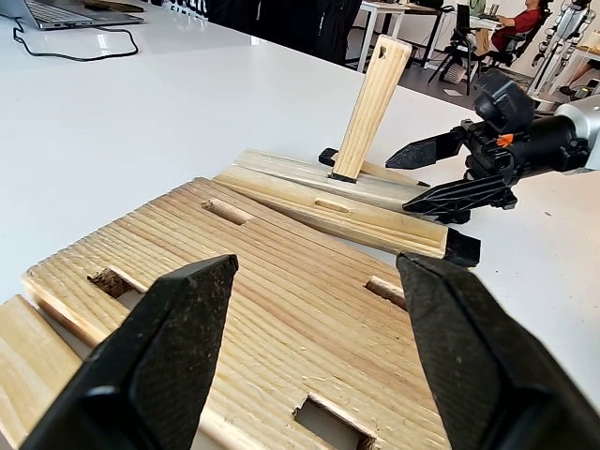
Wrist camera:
<question>What is the direct line distance between the spot at pixel (344, 205) and the spot at pixel (513, 96), in cm?</question>
<answer>14.8</answer>
<question>What is the direct line distance between the spot at pixel (271, 394) and the spot at pixel (517, 161), in cm?</question>
<answer>25.8</answer>
<question>What is the direct line distance between the spot at pixel (397, 218) and the spot at pixel (210, 372), in cm?</question>
<answer>21.2</answer>
